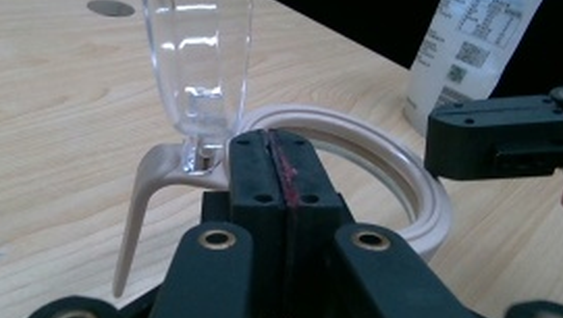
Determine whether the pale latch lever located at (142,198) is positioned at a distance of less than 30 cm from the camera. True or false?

true

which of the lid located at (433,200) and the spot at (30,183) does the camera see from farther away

the spot at (30,183)

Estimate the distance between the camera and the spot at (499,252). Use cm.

30.5 cm

